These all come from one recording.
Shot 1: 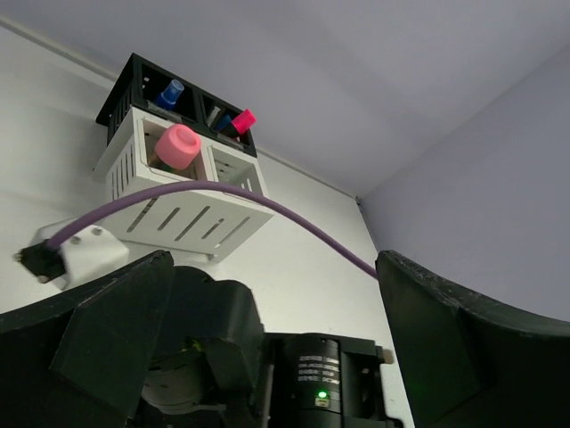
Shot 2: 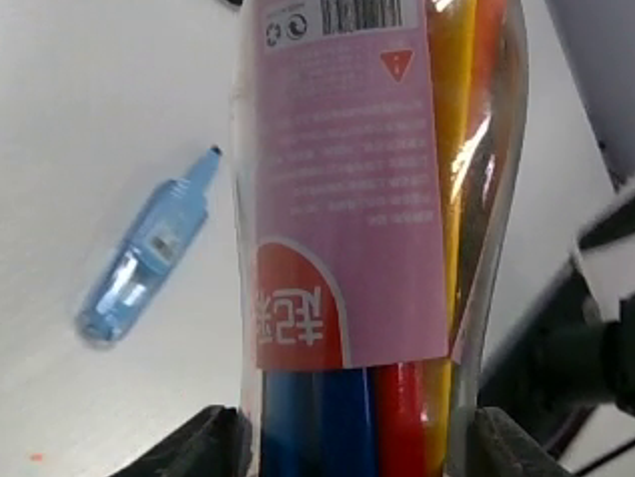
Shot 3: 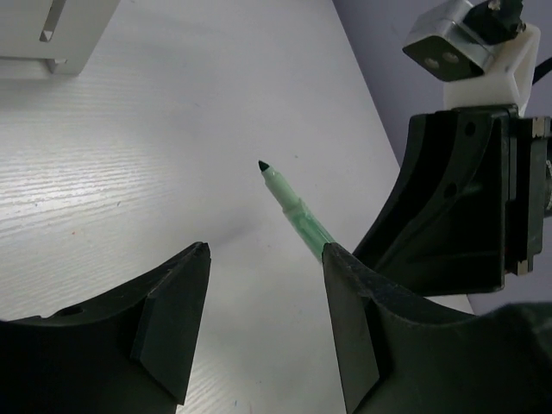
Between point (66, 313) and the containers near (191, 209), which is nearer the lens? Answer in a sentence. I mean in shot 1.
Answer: Comparing the containers near (191, 209) and point (66, 313), the smaller distance from the camera belongs to point (66, 313).
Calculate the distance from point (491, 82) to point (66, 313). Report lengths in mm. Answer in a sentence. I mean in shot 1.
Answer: The 3D distance between point (491, 82) and point (66, 313) comes to 999 mm.
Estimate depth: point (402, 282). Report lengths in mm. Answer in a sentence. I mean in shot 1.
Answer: From the lens, point (402, 282) is about 121 mm away.
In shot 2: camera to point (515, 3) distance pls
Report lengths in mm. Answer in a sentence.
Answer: The camera is separated from point (515, 3) by 134 mm.
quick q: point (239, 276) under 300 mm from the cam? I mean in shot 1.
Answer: No.
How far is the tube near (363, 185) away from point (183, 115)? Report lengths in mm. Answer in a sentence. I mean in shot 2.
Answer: The actual distance between the tube near (363, 185) and point (183, 115) is close to 303 mm.
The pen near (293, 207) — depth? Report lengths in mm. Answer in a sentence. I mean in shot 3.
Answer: The z-distance from the camera to the pen near (293, 207) is 188 mm.
